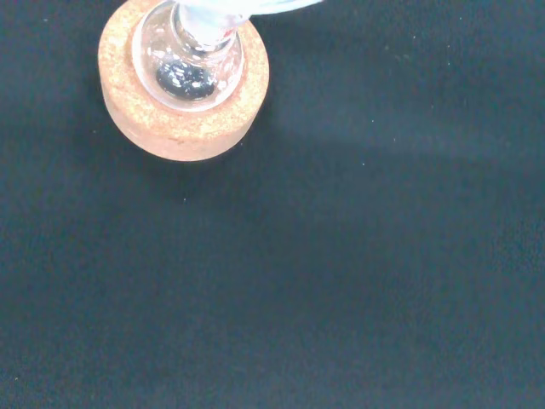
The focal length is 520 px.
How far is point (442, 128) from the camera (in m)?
0.30
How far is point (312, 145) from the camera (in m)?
0.28
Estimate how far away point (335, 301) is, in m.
0.26
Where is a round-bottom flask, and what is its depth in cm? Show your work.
Position in the image: (188, 53)
Endpoints: (132, 45), (242, 69)
Size in pixels = √((242 − 132)² + (69 − 45)²) = 113 px
Physical size ≈ 5.0 cm
Depth = focal length × physical size ÷ size in pixels = 520 × 5.0 ÷ 113 = 23.0 cm
